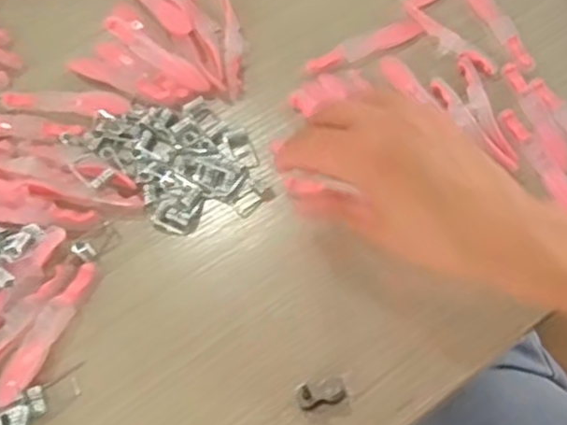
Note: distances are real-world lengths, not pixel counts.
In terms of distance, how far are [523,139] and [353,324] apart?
14.5 centimetres

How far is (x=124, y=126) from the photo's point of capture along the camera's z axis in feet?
1.415

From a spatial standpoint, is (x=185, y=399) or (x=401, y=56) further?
(x=401, y=56)

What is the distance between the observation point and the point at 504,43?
1.360ft

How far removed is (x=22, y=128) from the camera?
444mm

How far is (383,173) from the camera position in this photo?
0.290 meters

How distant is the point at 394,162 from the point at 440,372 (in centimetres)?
12.6

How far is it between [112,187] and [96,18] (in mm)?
129

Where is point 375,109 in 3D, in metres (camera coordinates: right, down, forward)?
(0.043, -0.048, 0.312)

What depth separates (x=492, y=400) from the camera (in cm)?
39.2

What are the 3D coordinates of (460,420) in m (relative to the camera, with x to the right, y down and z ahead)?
(0.103, 0.120, 0.390)

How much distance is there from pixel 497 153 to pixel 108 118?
23.2 centimetres

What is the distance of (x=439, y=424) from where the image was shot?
0.391 meters

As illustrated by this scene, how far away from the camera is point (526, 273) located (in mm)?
286

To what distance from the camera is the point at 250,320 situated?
37.9 centimetres

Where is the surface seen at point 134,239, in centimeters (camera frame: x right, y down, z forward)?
(-8.0, 1.4, 40.5)

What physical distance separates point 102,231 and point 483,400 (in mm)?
237

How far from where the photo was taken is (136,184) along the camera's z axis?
41.4cm

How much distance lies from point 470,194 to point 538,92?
14.7 centimetres
